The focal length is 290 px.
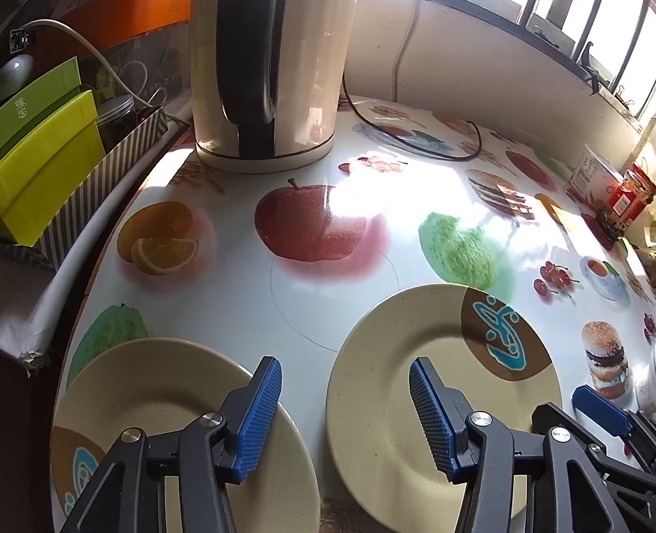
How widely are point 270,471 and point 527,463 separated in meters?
0.102

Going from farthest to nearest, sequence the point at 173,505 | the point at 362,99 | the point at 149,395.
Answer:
the point at 362,99
the point at 149,395
the point at 173,505

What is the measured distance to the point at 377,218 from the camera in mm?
218

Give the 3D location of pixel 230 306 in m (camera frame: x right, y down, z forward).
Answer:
(-0.058, 0.023, 0.160)

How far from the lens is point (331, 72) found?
0.657ft

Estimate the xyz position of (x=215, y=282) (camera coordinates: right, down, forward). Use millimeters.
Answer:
(-70, 9, 168)

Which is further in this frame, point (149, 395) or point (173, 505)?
point (149, 395)

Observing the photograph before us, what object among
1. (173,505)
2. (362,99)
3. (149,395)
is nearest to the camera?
(173,505)

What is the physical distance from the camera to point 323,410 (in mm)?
131

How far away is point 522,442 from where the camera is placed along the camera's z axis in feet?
0.201

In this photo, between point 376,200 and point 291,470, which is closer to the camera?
point 291,470

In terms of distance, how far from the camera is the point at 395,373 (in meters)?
0.138

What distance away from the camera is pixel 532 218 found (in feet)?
0.858

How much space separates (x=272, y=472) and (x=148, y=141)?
33.8 centimetres

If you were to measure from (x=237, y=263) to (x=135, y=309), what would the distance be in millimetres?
75

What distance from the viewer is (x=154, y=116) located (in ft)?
0.828

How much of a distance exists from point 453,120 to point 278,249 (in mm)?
396

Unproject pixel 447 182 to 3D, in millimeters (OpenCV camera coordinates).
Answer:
(122, -89, 268)

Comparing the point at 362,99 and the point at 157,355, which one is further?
the point at 362,99

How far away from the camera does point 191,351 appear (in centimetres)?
12.3

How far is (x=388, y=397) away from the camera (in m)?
0.130

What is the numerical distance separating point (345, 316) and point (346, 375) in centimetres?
4.4

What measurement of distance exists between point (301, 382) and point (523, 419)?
0.443ft
